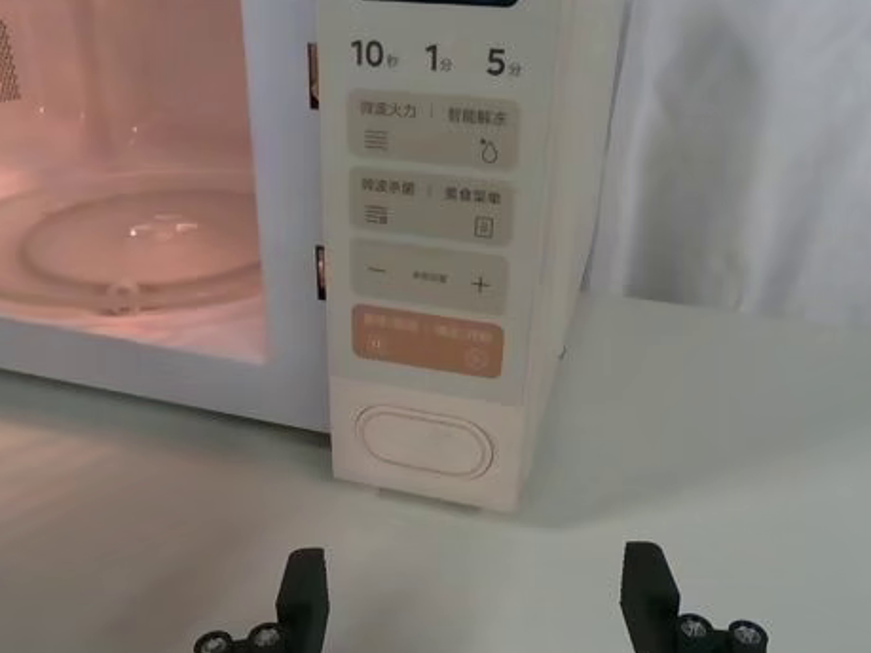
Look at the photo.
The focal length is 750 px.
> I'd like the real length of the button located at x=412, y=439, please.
Roughly 5.6 centimeters.
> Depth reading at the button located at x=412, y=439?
Roughly 30.4 centimeters.
